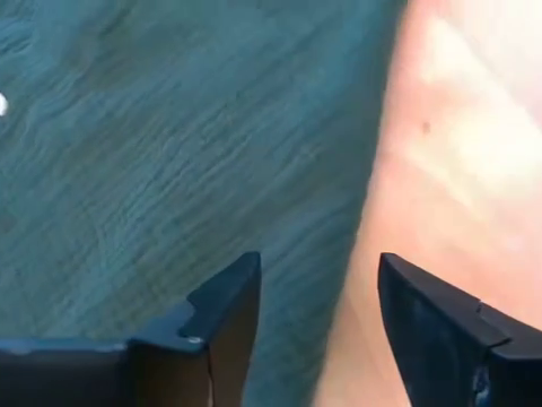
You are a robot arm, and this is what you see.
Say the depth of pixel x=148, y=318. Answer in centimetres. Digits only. 14.3
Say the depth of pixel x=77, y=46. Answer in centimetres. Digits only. 17.0
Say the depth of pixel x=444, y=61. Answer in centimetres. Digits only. 13.1
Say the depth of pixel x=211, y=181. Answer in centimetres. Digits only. 14.4
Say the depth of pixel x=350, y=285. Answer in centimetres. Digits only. 12.9
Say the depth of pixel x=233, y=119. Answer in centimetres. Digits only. 14.6
